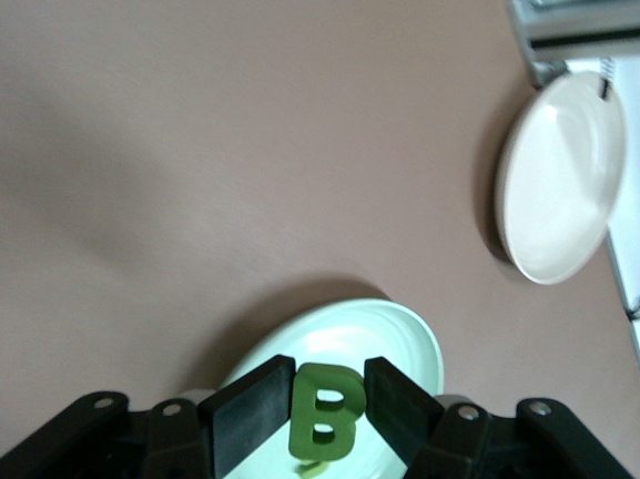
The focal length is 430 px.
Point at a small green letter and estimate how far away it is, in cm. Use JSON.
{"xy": [324, 418], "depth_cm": 13.6}
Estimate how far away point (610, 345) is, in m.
0.598
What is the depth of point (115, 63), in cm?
19.8
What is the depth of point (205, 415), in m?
0.111
